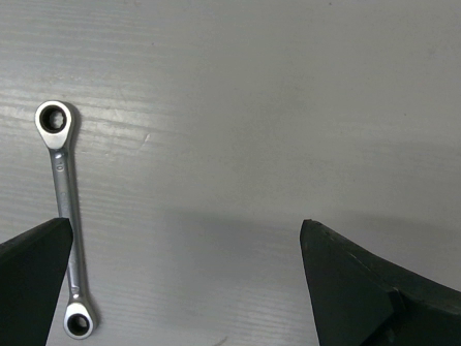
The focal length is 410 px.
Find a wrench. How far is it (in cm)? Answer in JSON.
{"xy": [56, 120], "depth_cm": 23.1}
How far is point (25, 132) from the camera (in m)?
0.234
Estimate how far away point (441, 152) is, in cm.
21.4
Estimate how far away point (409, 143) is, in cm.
21.5
